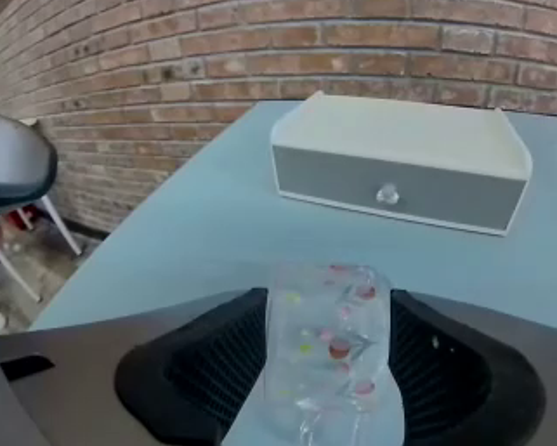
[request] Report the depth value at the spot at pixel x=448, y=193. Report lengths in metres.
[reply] That's 0.193 m.
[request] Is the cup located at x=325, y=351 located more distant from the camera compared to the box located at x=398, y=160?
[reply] No
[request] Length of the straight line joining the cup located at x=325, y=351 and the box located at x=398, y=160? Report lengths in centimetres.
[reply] Best guess: 15.4 cm.
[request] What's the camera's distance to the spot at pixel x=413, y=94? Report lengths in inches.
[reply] It's roughly 17.7 in from the lens.
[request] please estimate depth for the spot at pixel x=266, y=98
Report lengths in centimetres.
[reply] The depth is 57.2 cm.
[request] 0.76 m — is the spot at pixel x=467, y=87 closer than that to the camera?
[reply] Yes
